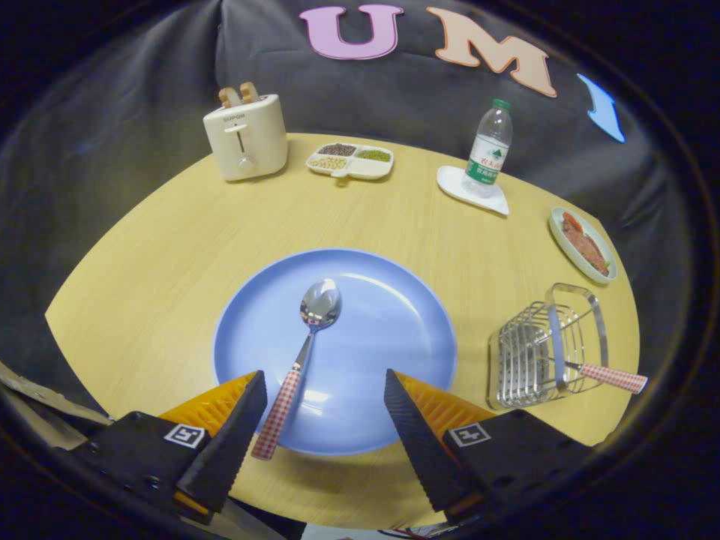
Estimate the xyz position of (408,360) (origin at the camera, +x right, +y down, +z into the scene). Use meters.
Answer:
(0.046, 0.093, 0.206)

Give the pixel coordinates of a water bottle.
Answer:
[489, 150]

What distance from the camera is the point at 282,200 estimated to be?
1.186 feet

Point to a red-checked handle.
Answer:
(613, 376)

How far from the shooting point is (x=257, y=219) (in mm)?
331

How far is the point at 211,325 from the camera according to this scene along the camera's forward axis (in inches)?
8.70

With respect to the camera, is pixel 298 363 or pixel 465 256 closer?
pixel 298 363

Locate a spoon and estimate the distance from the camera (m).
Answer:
(301,352), 0.194 m

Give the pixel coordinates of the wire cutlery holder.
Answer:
[541, 349]

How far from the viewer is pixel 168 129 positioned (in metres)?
0.47

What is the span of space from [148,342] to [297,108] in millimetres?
751

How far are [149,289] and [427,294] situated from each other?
0.35 meters

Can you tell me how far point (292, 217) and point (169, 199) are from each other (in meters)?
0.30

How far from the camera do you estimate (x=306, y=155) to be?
47.2 cm

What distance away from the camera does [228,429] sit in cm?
6.8

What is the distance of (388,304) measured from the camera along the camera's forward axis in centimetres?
24.1

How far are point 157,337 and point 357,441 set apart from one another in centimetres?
24.9

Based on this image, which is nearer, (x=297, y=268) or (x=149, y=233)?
(x=297, y=268)

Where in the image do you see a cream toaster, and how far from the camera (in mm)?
(246, 136), 316 mm

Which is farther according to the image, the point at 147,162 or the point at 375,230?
the point at 147,162

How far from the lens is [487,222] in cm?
35.9

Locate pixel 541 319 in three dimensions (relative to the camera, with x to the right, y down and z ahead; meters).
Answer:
(0.234, 0.067, 0.242)

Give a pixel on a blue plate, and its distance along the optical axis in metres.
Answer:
(396, 329), 0.226 metres
